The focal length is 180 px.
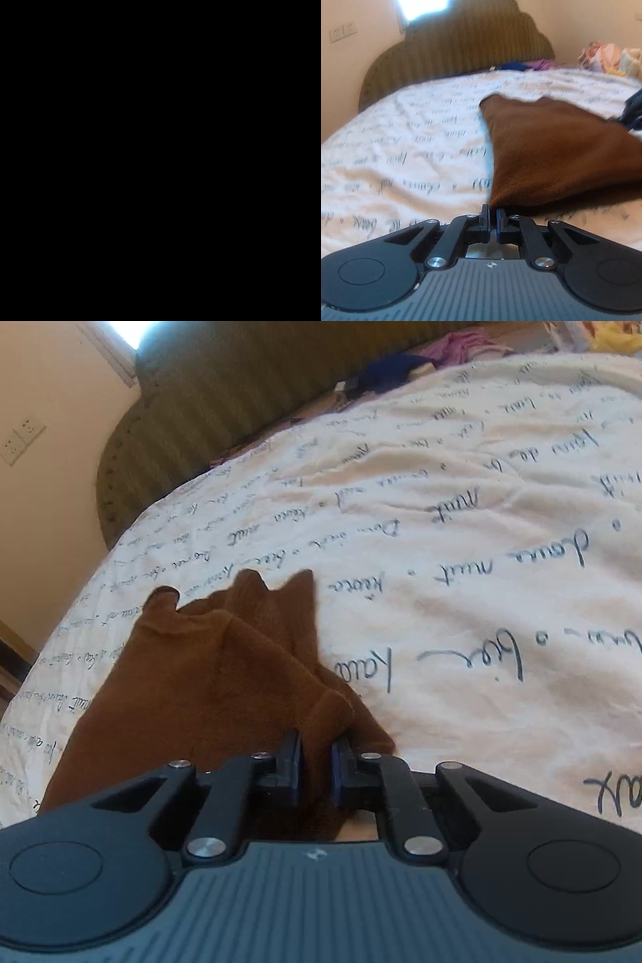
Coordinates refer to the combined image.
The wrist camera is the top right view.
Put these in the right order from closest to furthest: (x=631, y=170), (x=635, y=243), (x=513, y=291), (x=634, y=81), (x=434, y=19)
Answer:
(x=513, y=291) < (x=635, y=243) < (x=631, y=170) < (x=634, y=81) < (x=434, y=19)

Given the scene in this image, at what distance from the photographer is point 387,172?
227 millimetres

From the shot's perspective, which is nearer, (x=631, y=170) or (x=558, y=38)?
(x=631, y=170)

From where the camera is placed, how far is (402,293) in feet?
0.138

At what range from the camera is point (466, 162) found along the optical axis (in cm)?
22.7

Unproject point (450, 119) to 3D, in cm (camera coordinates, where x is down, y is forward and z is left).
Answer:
(-8.3, 36.3, 6.3)

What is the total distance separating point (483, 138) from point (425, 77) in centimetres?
98.3

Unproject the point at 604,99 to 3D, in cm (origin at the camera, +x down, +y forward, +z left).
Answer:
(-15.9, 37.3, -31.0)

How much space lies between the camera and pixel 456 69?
117.1 centimetres

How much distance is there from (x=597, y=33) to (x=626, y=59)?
1.296 m

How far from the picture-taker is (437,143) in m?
0.285

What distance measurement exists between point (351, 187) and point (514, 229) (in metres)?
0.234

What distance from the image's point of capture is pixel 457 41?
108.6cm

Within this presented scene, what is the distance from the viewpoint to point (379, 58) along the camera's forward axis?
32.14 inches

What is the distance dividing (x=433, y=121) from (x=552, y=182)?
11.50 inches

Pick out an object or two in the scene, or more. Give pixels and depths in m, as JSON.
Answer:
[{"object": "bed", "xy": [395, 153], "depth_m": 0.273}]

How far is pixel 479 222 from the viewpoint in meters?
0.106

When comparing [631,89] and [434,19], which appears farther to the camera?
[434,19]
